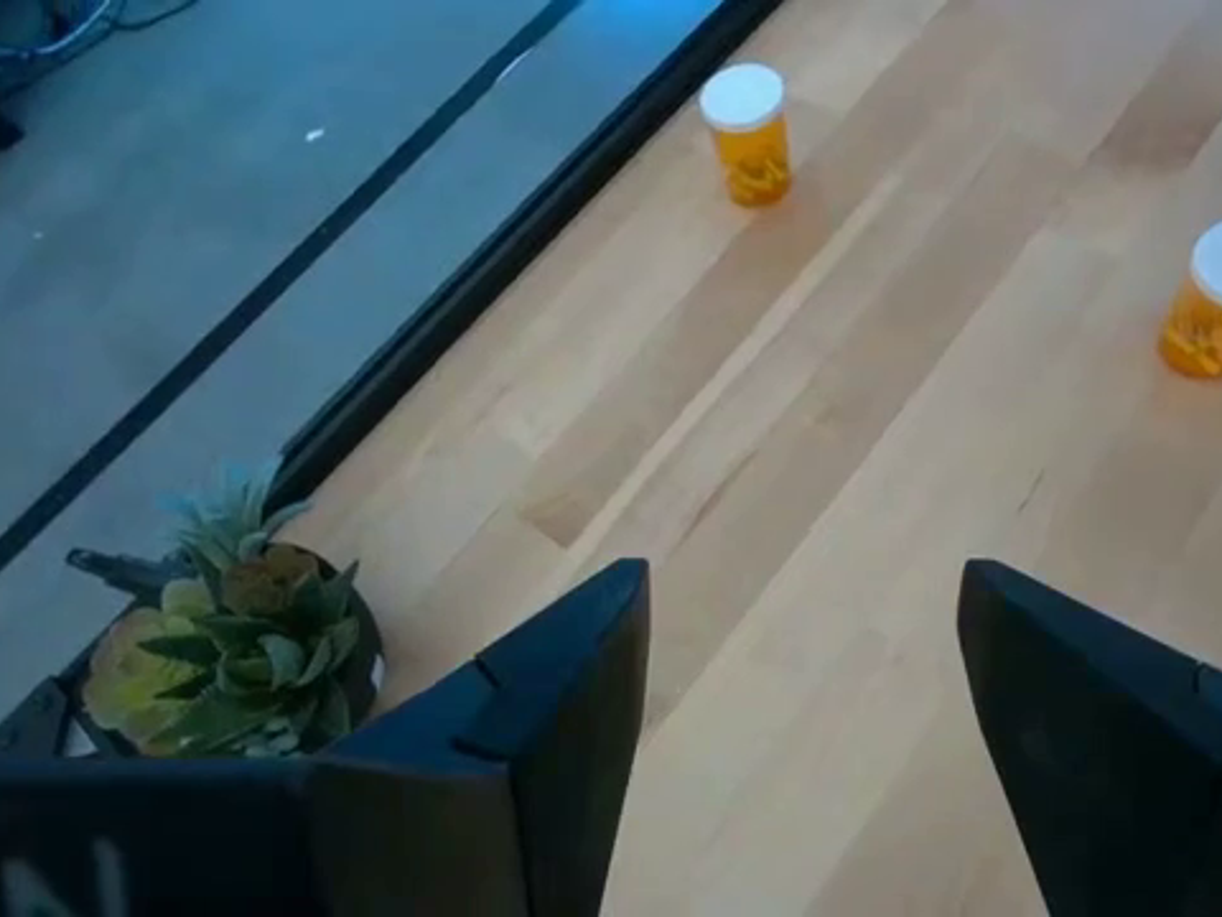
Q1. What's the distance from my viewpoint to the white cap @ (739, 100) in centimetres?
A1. 43.9

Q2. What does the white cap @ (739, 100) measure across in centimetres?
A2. 4.4

